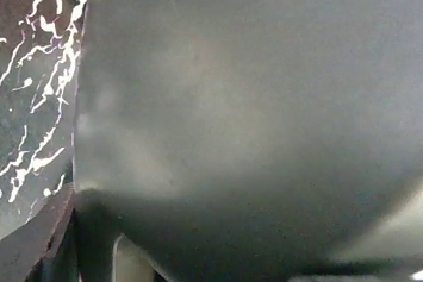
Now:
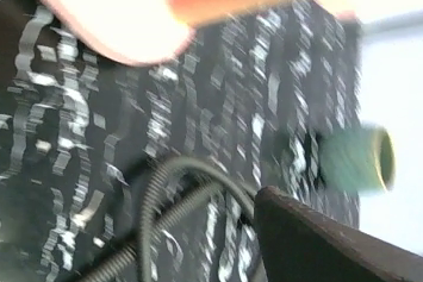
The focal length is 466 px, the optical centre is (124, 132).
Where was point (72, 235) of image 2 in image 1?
[25, 172]
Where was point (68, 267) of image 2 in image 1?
[12, 199]
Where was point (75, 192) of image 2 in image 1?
[41, 135]
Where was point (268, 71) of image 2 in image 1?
hidden
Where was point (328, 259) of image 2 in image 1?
on the gripper
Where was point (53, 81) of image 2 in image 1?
[54, 30]
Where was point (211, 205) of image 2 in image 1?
hidden
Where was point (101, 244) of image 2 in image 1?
[49, 194]
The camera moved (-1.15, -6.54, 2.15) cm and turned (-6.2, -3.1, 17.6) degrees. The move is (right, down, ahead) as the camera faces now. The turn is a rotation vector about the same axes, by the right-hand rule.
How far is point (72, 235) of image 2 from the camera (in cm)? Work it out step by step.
Match in image 1: (25, 172)
Lens distortion: small
Corrected for the turn = (25, 172) rotated by (6.2, 3.1, -17.6) degrees = (60, 146)
Shift in y = 146 - 235 = -89 px
Pixels from centre = 146 - 132 = 14 px
Depth = (focal length * move down - pixels from centre * move ahead) / shift = (466 * (-6.54) - 14 * 2.15) / (-89) = (-3047.64 - 30.1) / (-89) = -3077.74 / (-89) = 34.6 cm
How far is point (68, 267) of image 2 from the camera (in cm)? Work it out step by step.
Match in image 1: (12, 199)
Lens distortion: small
Corrected for the turn = (12, 199) rotated by (6.2, 3.1, -17.6) degrees = (56, 175)
Shift in y = 175 - 267 = -92 px
Pixels from centre = 175 - 132 = 43 px
Depth = (focal length * move down - pixels from centre * move ahead) / shift = (466 * (-6.54) - 43 * 2.15) / (-92) = (-3047.64 - 92.45) / (-92) = -3140.09 / (-92) = 34.1 cm
